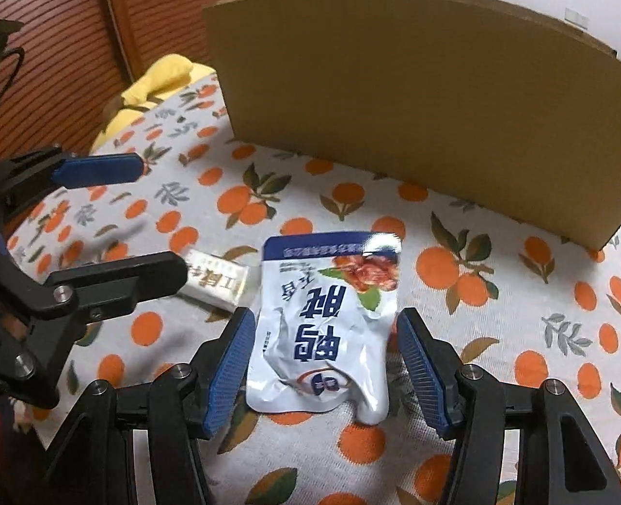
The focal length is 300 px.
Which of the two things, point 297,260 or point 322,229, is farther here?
point 322,229

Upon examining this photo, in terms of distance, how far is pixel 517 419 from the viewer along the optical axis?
6.0 centimetres

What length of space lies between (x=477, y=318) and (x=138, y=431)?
177 millimetres

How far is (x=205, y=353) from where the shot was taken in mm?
89

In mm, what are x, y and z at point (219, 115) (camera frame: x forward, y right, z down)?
(284, -99, -144)

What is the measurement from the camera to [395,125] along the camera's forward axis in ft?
0.53

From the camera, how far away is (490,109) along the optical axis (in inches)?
4.68

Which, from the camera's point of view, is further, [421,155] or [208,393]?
[421,155]

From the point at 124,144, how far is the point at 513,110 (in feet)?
1.21

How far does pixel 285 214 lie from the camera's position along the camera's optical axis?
0.605ft

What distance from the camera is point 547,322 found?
11.8 centimetres

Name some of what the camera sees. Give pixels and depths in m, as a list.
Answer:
- white-and-blue snack pouch (328, 317): 0.119 m
- cardboard box (430, 107): 0.138 m
- orange-print tablecloth (551, 317): 0.120 m

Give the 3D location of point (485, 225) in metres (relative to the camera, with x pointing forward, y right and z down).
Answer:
(0.162, 0.109, -0.016)

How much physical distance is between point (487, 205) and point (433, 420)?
0.15 m

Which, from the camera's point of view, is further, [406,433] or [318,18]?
[318,18]

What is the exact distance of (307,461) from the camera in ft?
0.33

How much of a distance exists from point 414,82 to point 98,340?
0.23 meters

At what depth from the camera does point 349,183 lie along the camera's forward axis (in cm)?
19.6
